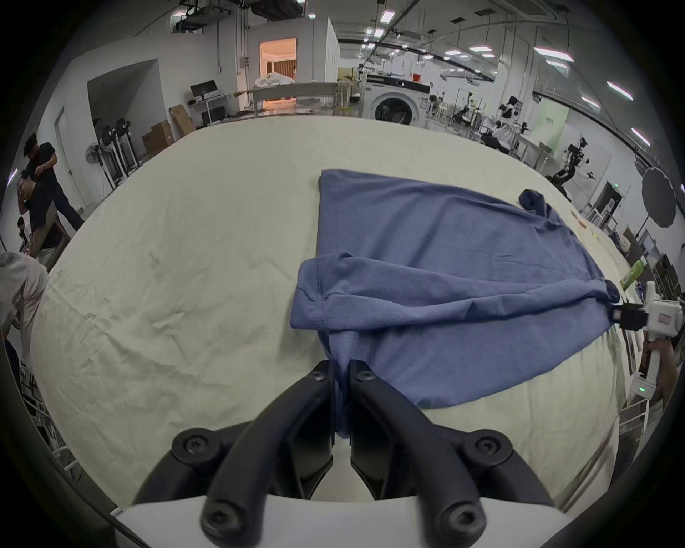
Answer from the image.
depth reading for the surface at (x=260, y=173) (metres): 0.317
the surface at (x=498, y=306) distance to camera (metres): 0.175
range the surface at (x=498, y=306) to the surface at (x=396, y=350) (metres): 0.128
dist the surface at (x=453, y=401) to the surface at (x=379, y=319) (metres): 0.096
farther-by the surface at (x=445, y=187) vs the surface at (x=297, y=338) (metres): 0.143
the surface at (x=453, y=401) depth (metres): 0.128
